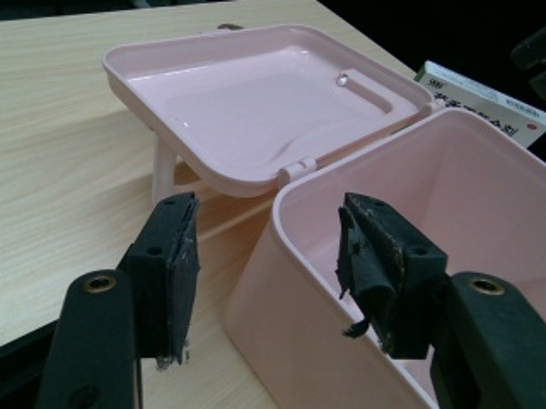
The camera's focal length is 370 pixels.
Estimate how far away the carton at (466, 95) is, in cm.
38.3
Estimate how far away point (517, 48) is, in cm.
33.1
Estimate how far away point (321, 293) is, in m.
0.152
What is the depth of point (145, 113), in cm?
22.3
